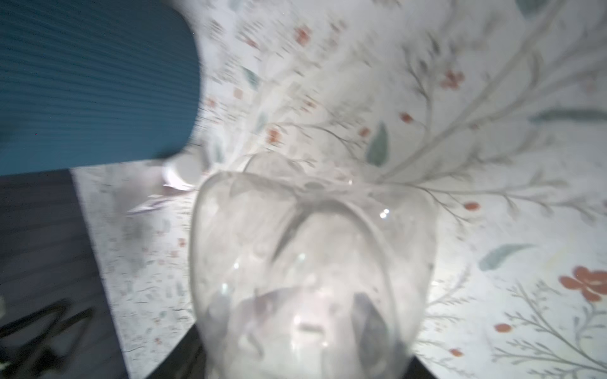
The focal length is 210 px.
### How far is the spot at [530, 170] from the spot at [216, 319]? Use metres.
0.184 m.

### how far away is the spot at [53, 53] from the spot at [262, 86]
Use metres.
0.162 m.

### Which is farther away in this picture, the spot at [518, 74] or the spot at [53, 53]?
The spot at [53, 53].

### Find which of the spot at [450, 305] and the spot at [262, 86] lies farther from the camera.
The spot at [262, 86].

